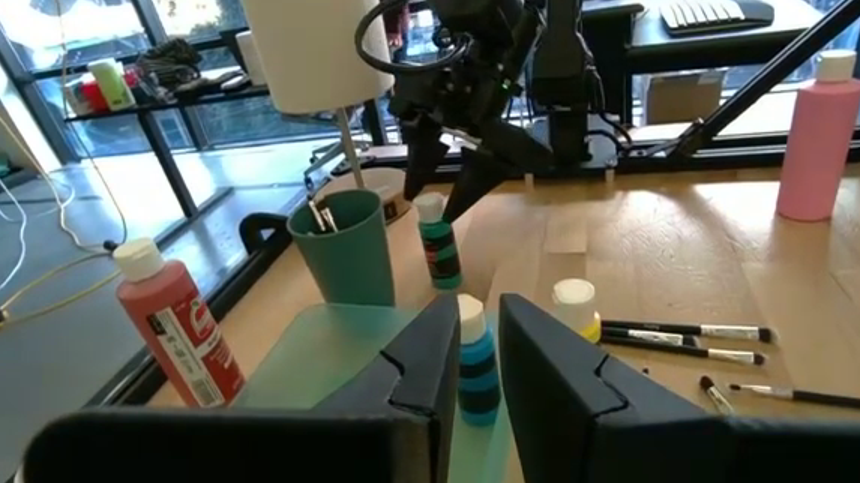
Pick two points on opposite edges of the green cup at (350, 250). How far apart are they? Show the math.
Real size ~ 7.2 cm
Opposite edges: (304, 257), (387, 245)
Apparent size = sqrt((387 - 304)**2 + (257 - 245)**2) = 84 px
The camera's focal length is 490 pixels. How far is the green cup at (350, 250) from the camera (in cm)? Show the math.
Distance = focal length * real size / apparent size = 490 * 7.2 / 84 = 42.0 cm
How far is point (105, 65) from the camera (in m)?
2.115
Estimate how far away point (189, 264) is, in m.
2.472
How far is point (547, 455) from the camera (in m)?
0.072
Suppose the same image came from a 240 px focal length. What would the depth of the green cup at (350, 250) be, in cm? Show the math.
Distance = focal length * real size / apparent size = 240 * 7.2 / 84 = 20.6 cm
